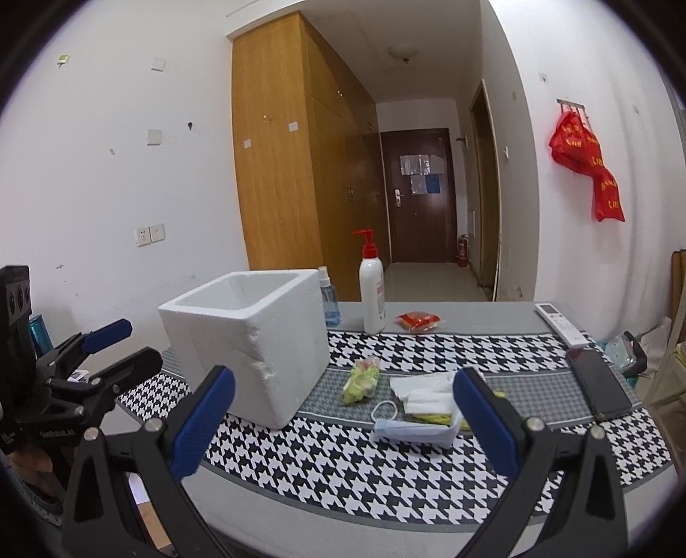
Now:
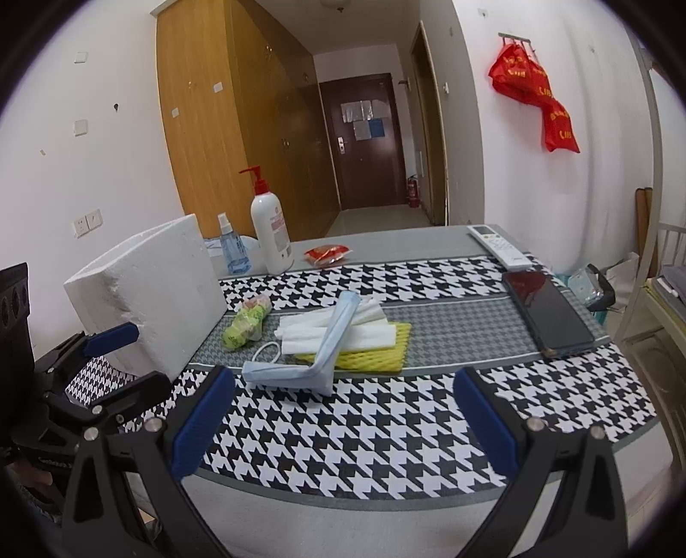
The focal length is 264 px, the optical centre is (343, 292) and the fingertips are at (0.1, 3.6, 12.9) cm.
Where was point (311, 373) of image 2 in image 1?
[449, 431]
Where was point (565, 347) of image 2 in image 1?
[611, 412]
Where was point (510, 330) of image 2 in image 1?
[573, 399]
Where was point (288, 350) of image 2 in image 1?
[411, 411]
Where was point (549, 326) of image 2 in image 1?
[600, 395]
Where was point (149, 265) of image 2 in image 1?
[283, 318]
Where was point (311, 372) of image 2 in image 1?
[450, 431]
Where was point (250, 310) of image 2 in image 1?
[367, 370]
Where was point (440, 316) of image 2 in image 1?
[522, 387]
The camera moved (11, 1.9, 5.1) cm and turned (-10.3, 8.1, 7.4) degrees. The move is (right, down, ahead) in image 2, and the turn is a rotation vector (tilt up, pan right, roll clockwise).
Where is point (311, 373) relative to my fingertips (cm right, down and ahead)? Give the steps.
Match in image 1: (449, 431)
Lens distortion: too large to triangulate
Depth by eye ≈ 19.8 cm
Right of the camera ≈ -2.5 cm
Down from the camera ≈ 6.3 cm
Offset = (right, down, depth) − fingertips = (-2.5, 6.3, 19.8) − (0.1, 3.6, 12.9) = (-2.6, 2.7, 6.9) cm
Between the fingers? no
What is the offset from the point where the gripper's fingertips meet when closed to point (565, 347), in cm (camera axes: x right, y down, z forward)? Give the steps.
Match in image 1: (611, 412)
Lens distortion: too large to triangulate
Depth by eye ≈ 19.1 cm
Right of the camera ≈ 22.6 cm
Down from the camera ≈ 5.6 cm
Offset = (right, down, depth) − fingertips = (22.6, 5.6, 19.1) − (0.1, 3.6, 12.9) = (22.5, 2.0, 6.2) cm
Between the fingers? no
